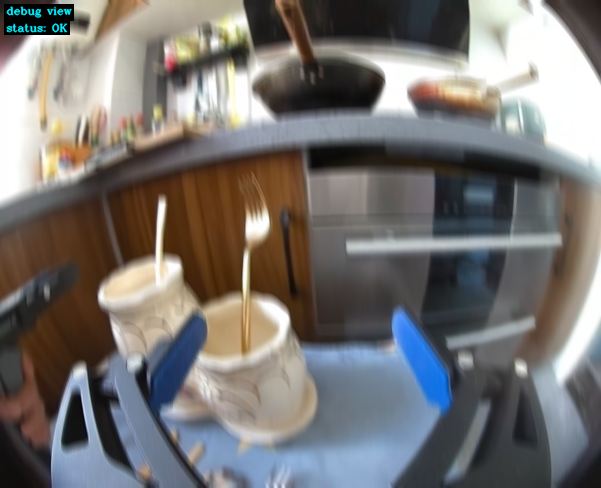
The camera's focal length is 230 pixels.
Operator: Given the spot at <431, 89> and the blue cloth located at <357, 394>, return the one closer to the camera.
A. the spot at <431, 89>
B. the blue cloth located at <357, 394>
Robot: B. the blue cloth located at <357, 394>
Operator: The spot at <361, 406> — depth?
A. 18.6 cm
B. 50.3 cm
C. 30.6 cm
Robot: A. 18.6 cm
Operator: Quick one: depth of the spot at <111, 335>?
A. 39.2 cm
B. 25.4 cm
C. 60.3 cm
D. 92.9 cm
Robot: A. 39.2 cm
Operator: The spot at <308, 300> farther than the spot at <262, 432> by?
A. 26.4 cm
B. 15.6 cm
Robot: A. 26.4 cm
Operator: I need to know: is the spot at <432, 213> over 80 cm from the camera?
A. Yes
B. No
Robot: B. No
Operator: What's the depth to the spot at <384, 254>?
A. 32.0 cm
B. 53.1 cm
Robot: A. 32.0 cm
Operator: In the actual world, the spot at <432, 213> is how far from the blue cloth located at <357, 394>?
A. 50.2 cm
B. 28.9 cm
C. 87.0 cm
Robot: B. 28.9 cm
